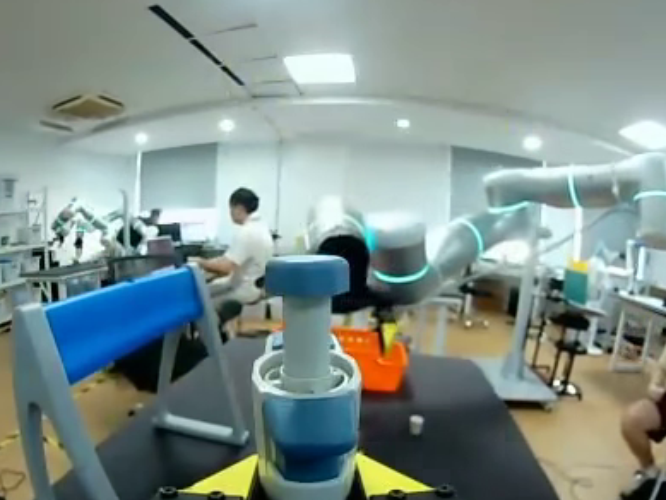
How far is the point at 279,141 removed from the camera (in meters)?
5.672

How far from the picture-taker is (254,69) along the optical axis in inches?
124.84

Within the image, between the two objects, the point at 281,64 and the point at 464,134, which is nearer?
the point at 281,64

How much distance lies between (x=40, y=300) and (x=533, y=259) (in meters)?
5.488

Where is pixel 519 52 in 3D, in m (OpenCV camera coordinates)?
(1.491, -1.659, 2.331)

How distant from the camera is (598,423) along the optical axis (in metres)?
1.815

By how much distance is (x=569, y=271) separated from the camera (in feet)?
8.113

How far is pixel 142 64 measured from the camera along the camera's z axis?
8.751ft

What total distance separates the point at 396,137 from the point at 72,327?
561.6cm

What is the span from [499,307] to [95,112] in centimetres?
622.7

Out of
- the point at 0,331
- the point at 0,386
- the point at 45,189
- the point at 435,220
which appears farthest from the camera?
the point at 435,220

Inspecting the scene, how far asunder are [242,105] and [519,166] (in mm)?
4252

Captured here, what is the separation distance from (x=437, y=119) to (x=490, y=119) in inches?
26.02

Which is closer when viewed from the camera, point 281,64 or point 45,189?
point 281,64

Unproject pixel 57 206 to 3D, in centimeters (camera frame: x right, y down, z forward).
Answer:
(-396.4, -86.2, 420.7)

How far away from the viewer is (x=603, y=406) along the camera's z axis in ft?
6.798

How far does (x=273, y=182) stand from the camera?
5702mm

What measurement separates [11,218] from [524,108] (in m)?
6.346

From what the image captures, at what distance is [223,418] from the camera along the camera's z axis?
55.0 centimetres

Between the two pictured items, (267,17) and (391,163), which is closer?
(267,17)

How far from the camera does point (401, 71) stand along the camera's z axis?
3154 millimetres

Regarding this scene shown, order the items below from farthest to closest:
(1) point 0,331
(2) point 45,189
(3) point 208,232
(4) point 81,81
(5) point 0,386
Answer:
(3) point 208,232 → (2) point 45,189 → (1) point 0,331 → (4) point 81,81 → (5) point 0,386

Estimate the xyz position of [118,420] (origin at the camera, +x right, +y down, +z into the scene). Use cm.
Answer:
(-123.3, 93.5, 165.3)
